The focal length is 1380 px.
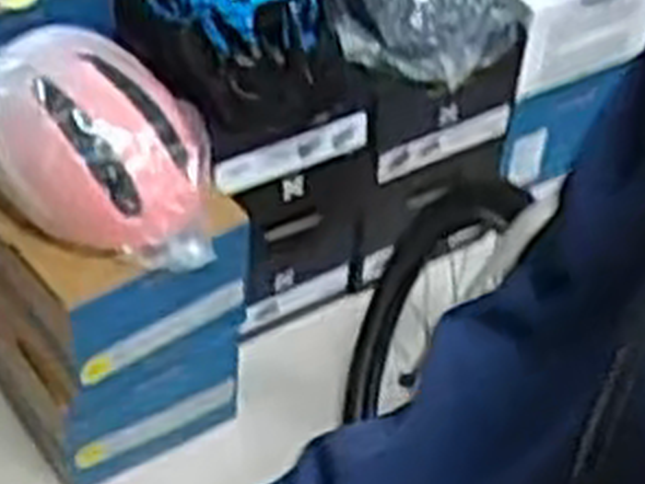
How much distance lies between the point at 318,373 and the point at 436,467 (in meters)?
1.409

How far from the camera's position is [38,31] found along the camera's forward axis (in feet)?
4.899

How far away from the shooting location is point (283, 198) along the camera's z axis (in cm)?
163.6

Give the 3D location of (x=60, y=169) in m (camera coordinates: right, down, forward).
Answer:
(-0.269, -0.074, 1.420)

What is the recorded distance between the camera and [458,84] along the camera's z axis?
5.456ft

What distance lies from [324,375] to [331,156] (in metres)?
0.372

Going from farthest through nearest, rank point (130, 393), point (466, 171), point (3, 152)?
1. point (466, 171)
2. point (130, 393)
3. point (3, 152)

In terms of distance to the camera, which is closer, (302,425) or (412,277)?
(412,277)

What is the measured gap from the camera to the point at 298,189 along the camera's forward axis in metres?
1.638

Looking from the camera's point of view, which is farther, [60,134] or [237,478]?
[237,478]

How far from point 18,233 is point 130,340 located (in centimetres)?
18.3

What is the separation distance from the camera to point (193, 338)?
160.0 cm

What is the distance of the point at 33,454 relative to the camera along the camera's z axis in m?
1.762

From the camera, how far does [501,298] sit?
0.539 metres

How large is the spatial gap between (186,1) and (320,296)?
1.548ft

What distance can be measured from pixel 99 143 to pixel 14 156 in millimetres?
88

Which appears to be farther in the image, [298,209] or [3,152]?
[298,209]

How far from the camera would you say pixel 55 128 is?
142.0 cm

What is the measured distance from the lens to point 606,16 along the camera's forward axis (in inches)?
67.85

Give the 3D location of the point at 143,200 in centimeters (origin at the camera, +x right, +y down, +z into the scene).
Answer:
(-18.7, -4.4, 144.5)

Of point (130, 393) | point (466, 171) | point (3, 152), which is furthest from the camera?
point (466, 171)

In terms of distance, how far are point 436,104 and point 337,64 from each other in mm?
146

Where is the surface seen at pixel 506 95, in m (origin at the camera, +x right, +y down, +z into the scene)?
(0.232, -0.185, 1.731)
